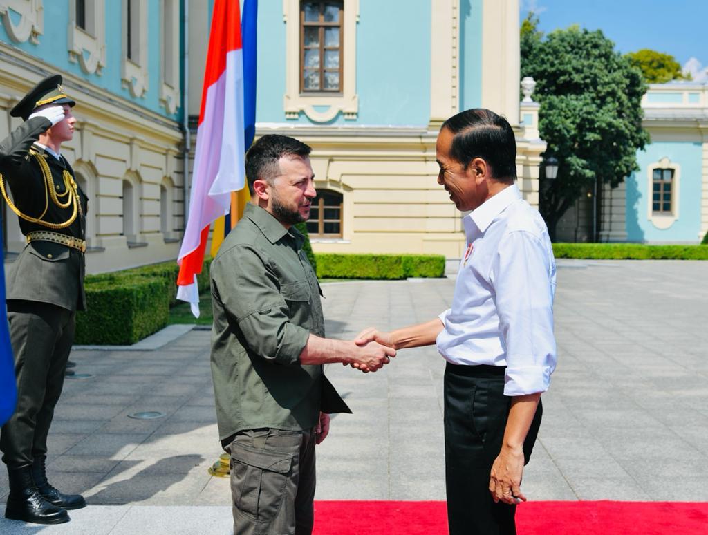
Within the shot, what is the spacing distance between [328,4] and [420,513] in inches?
801

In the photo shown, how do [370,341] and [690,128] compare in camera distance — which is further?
[690,128]

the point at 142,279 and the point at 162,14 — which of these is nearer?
the point at 142,279

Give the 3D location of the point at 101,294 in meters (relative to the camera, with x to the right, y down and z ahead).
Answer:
(-3.06, 0.33, 9.83)

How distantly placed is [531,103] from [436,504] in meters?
22.9

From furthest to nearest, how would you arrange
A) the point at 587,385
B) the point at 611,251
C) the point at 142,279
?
the point at 611,251, the point at 142,279, the point at 587,385

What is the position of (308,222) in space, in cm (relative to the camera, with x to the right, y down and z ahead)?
(-126, -122, 2230)

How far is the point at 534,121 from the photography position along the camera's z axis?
26.0m

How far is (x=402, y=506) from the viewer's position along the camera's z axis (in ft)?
14.6

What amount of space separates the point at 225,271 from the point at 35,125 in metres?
1.61

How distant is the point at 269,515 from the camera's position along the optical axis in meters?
2.85

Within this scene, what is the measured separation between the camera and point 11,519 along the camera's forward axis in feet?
13.5

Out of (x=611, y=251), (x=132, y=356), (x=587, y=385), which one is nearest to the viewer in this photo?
(x=587, y=385)

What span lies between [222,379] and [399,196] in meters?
19.8

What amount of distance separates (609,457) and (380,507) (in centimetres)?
187

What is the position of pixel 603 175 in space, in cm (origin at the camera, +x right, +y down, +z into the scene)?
(1052, -390, 3428)

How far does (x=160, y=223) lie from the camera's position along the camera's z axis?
21.1 meters

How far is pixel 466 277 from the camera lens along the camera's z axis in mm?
2648

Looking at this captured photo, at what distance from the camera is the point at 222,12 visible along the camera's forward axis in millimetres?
5520

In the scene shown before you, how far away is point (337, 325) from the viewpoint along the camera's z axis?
1235 cm

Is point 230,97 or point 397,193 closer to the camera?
point 230,97

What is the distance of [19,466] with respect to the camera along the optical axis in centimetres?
407

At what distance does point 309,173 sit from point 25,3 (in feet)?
36.2
